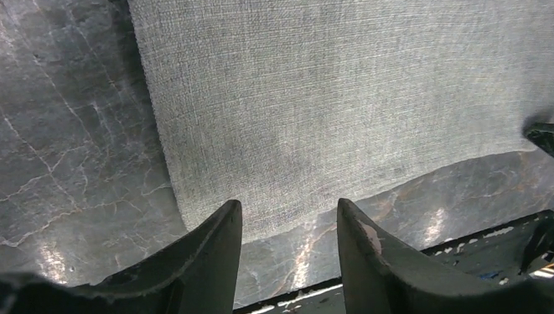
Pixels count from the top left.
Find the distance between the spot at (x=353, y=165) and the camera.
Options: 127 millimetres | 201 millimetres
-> 201 millimetres
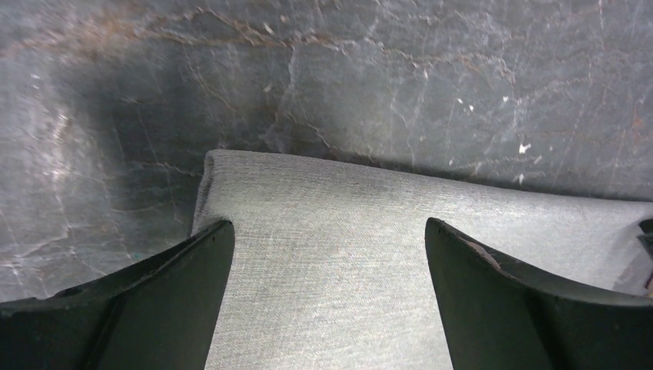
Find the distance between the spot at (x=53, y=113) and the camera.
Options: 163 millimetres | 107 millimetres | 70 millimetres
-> 107 millimetres
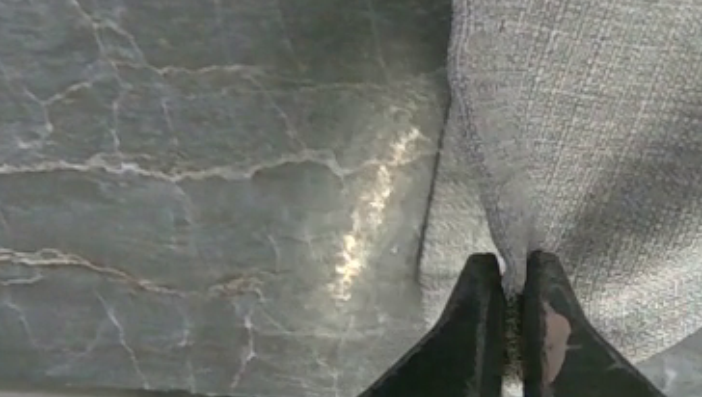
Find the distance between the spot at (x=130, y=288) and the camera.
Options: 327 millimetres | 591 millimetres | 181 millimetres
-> 181 millimetres
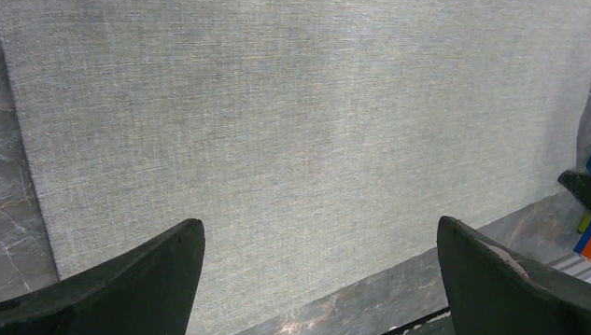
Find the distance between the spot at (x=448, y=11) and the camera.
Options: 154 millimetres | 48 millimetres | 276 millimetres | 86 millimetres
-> 276 millimetres
